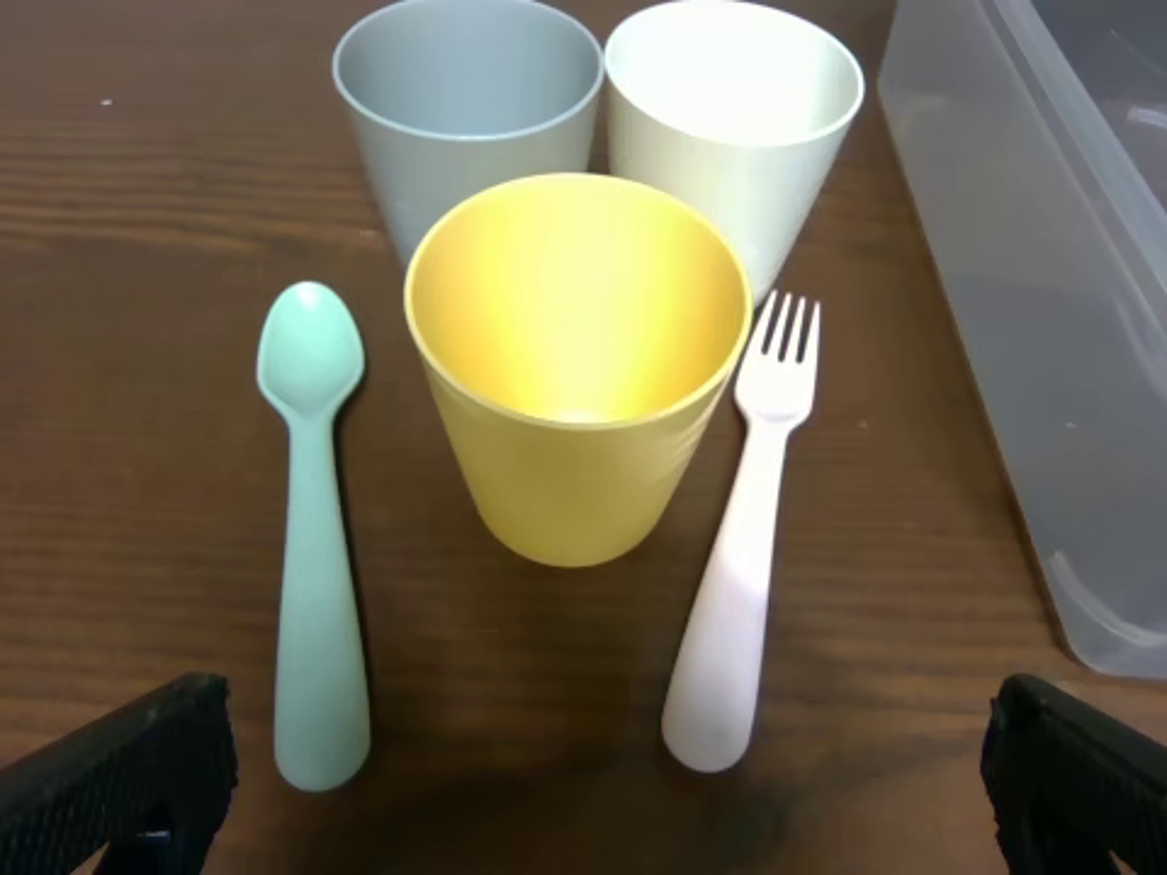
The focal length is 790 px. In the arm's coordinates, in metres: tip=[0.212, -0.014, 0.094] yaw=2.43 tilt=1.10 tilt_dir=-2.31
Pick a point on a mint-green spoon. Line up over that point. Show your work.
Mint-green spoon: pixel (309, 343)
Spot straight below the gripper: (565, 863)
Offset right in the picture ≈ -0.087 m
Offset up in the picture ≈ 0.143 m
Picture right, in the arm's axes = (cos(yaw), sin(yaw)) = (cos(2.43), sin(2.43)) = (-0.757, 0.653)
Picture up, in the arm's axes = (-sin(yaw), cos(yaw)) = (-0.653, -0.757)
Move = offset right * picture right + offset up * picture up = -0.087 * (-0.757, 0.653) + 0.143 * (-0.653, -0.757) = (-0.028, -0.165) m
Goal = tip + move = (0.212, -0.014) + (-0.028, -0.165) = (0.184, -0.179) m
Length of the move = sqrt((-0.028)^2 + (-0.165)^2) = 0.167 m
Already lined up (within 0.02 m)? 0.167 >= 0.02, so no
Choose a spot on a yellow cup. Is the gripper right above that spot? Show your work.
Yellow cup: pixel (574, 283)
Spot straight below the gripper: (565, 863)
Offset right in the picture ≈ -0.003 m
Offset up in the picture ≈ 0.127 m
Picture right, in the arm's axes = (cos(yaw), sin(yaw)) = (cos(2.43), sin(2.43)) = (-0.757, 0.653)
Picture up, in the arm's axes = (-sin(yaw), cos(yaw)) = (-0.653, -0.757)
Move = offset right * picture right + offset up * picture up = -0.003 * (-0.757, 0.653) + 0.127 * (-0.653, -0.757) = (-0.081, -0.098) m
Goal = tip + move = (0.212, -0.014) + (-0.081, -0.098) = (0.131, -0.112) m
Length of the move = sqrt((-0.081)^2 + (-0.098)^2) = 0.127 m
Lined up (within 0.02 m)? 0.127 >= 0.02, so no
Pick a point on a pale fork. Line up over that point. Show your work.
Pale fork: pixel (708, 706)
Spot straight below the gripper: (565, 863)
Offset right in the picture ≈ 0.035 m
Offset up in the picture ≈ 0.036 m
Picture right, in the arm's axes = (cos(yaw), sin(yaw)) = (cos(2.43), sin(2.43)) = (-0.757, 0.653)
Picture up, in the arm's axes = (-sin(yaw), cos(yaw)) = (-0.653, -0.757)
Move = offset right * picture right + offset up * picture up = 0.035 * (-0.757, 0.653) + 0.036 * (-0.653, -0.757) = (-0.050, -0.004) m
Goal = tip + move = (0.212, -0.014) + (-0.050, -0.004) = (0.162, -0.018) m
Length of the move = sqrt((-0.050)^2 + (-0.004)^2) = 0.050 m
Already lined up (within 0.02 m)? 0.050 >= 0.02, so no
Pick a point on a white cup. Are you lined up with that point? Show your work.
White cup: pixel (735, 83)
Spot straight below the gripper: (565, 863)
Offset right in the picture ≈ 0.047 m
Offset up in the picture ≈ 0.218 m
Picture right, in the arm's axes = (cos(yaw), sin(yaw)) = (cos(2.43), sin(2.43)) = (-0.757, 0.653)
Picture up, in the arm's axes = (-sin(yaw), cos(yaw)) = (-0.653, -0.757)
Move = offset right * picture right + offset up * picture up = 0.047 * (-0.757, 0.653) + 0.218 * (-0.653, -0.757) = (-0.178, -0.134) m
Goal = tip + move = (0.212, -0.014) + (-0.178, -0.134) = (0.034, -0.148) m
Length of the move = sqrt((-0.178)^2 + (-0.134)^2) = 0.223 m
Lined up (within 0.02 m)? 0.223 >= 0.02, so no
